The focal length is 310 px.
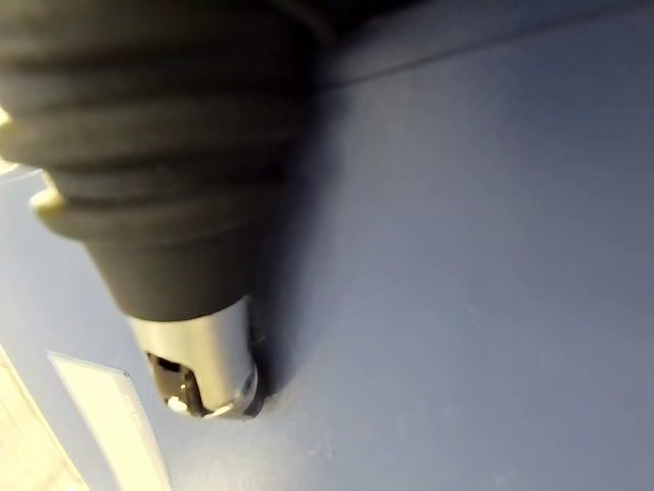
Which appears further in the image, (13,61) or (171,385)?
(171,385)

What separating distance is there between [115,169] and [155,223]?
15 millimetres

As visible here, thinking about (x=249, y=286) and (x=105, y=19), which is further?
(x=249, y=286)

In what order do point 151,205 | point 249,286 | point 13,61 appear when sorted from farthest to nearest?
point 249,286 → point 151,205 → point 13,61

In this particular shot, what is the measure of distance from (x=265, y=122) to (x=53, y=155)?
0.164 ft

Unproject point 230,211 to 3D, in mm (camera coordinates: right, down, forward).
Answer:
(-23, -12, 80)

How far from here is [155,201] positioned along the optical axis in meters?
0.073

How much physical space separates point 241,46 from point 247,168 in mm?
29

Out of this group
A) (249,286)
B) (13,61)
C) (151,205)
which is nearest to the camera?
(13,61)

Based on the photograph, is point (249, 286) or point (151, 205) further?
point (249, 286)

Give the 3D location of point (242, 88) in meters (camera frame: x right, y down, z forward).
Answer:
(-0.016, -0.036, 0.064)

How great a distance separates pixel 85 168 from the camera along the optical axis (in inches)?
2.62

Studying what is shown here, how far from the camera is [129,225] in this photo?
0.246 ft

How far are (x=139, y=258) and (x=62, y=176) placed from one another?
2.6cm

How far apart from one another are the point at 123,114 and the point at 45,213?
3.9cm

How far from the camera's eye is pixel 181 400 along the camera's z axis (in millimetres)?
119

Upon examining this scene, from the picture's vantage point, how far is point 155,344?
10.6cm

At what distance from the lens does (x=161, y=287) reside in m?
0.090

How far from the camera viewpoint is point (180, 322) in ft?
0.326

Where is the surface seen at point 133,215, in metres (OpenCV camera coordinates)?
(-0.045, -0.010, 0.074)

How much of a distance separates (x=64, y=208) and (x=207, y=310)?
0.047 m

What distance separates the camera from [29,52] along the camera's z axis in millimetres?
52

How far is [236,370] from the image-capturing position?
0.388 ft
